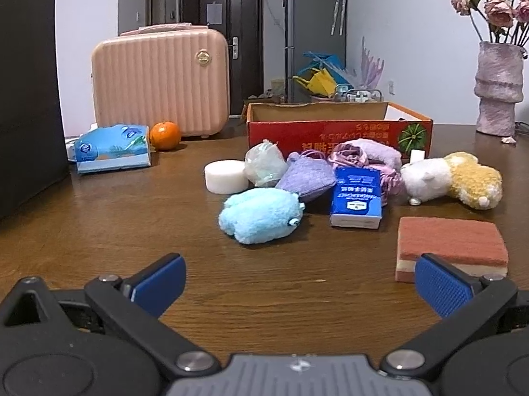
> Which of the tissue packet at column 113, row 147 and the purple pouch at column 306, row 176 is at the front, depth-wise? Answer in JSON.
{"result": "purple pouch"}
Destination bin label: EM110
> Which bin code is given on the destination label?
The destination bin code is EM110.
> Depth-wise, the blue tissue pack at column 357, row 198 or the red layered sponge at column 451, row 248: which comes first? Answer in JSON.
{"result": "red layered sponge"}
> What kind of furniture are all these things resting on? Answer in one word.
Table
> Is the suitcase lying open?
No, the suitcase is closed.
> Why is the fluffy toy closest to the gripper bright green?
The fluffy toy closest to the gripper is actually light blue, not green.
